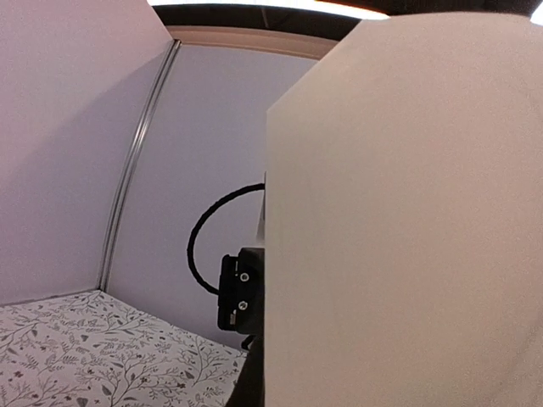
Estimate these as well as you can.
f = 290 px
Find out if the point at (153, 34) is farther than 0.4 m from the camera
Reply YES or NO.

YES.

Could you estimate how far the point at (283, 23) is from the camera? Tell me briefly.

Maybe 2.342 m.

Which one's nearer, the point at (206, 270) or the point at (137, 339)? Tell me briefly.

The nearer one is the point at (137, 339).

